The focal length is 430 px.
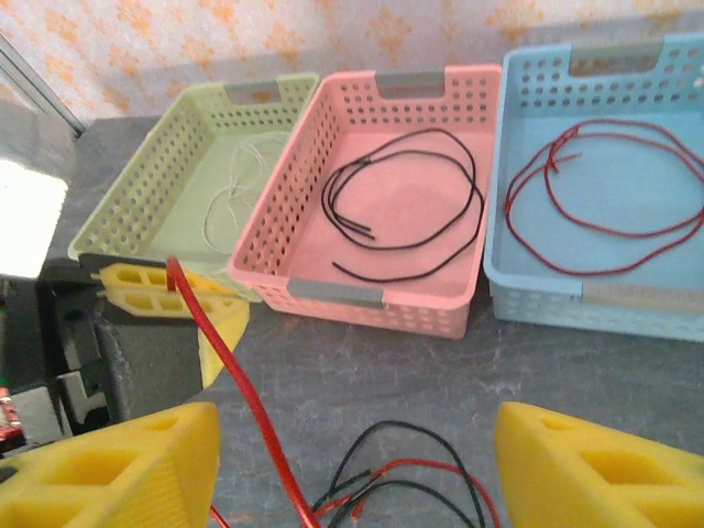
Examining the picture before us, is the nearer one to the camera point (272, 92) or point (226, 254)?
point (226, 254)

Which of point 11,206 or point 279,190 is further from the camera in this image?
point 279,190

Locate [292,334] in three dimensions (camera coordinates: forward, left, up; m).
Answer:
(0.420, 0.063, -0.073)

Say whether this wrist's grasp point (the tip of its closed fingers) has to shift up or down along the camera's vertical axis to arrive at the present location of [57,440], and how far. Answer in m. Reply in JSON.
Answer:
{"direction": "down", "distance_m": 0.020}

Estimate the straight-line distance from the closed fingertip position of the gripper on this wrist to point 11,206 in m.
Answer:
0.11

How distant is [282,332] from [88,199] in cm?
42.7

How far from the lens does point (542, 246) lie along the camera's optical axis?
40.2 cm

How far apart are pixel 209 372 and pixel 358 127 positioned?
1.439 feet

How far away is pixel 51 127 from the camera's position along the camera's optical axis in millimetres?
127

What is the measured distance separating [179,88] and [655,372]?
713mm

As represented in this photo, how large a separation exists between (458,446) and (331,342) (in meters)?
0.14

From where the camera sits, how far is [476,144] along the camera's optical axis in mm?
500

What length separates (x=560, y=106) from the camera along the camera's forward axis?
48.0 centimetres

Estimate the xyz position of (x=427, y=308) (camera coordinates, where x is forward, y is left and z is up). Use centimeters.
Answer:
(30.9, -5.1, -3.4)

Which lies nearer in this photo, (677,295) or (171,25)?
(677,295)

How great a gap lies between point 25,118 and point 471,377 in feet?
1.08

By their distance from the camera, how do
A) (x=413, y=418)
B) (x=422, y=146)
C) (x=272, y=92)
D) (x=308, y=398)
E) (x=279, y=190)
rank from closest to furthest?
(x=413, y=418) → (x=308, y=398) → (x=279, y=190) → (x=422, y=146) → (x=272, y=92)

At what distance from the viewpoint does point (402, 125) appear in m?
0.53

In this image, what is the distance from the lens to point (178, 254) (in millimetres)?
518

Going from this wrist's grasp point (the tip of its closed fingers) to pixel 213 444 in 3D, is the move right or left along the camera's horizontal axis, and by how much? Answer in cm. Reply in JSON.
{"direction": "left", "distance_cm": 3.1}

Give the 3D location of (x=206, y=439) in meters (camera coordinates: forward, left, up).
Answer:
(0.086, 0.030, -0.036)

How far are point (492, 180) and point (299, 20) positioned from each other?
13.59 inches

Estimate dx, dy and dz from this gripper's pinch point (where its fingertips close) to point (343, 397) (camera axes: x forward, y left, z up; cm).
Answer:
(27.7, 1.1, -8.3)

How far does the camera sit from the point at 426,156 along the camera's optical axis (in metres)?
0.51

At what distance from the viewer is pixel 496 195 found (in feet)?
1.14

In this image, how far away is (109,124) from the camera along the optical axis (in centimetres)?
76.1

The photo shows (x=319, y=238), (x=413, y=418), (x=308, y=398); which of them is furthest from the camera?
(x=319, y=238)
